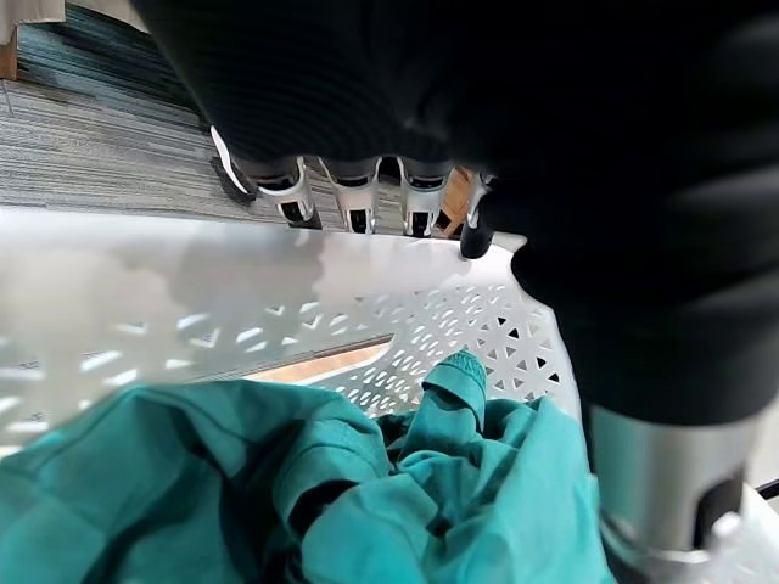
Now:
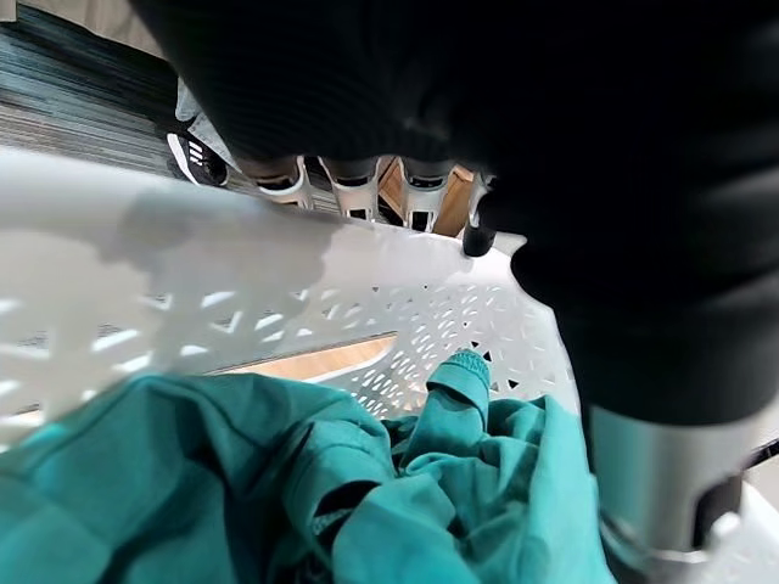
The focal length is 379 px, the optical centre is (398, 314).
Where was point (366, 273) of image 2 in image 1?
[349, 284]
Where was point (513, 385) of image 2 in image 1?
[518, 383]
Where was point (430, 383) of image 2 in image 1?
[425, 383]
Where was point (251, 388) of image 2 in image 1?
[238, 394]
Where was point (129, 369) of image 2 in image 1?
[121, 381]
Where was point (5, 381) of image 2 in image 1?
[6, 398]
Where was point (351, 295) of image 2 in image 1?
[333, 306]
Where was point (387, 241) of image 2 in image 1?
[367, 255]
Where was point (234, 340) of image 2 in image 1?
[216, 352]
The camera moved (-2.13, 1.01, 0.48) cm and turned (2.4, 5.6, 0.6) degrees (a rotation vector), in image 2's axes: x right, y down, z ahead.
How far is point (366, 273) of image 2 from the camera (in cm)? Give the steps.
In image 1: (349, 284)
Lens distortion: small
Corrected for the turn = (349, 284) rotated by (-2.4, -5.6, -0.6) degrees = (311, 300)
Parallax in x = 311 - 366 = -55 px
Pixels from centre = 311 - 398 = -87 px
Depth = (focal length × move right - pixels from centre × move ahead) / parallax = (379 × (-2.13) - (-87) × 0.48) / (-55) = (-807.27 - (-41.76)) / (-55) = -765.51 / (-55) = 13.9 cm
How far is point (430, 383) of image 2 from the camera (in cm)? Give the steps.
In image 1: (425, 383)
Lens distortion: small
Corrected for the turn = (425, 383) rotated by (-2.4, -5.6, -0.6) degrees = (389, 399)
Parallax in x = 389 - 430 = -41 px
Pixels from centre = 389 - 398 = -9 px
Depth = (focal length × move right - pixels from centre × move ahead) / parallax = (379 × (-2.13) - (-9) × 0.48) / (-41) = (-807.27 - (-4.32)) / (-41) = -802.95 / (-41) = 19.6 cm
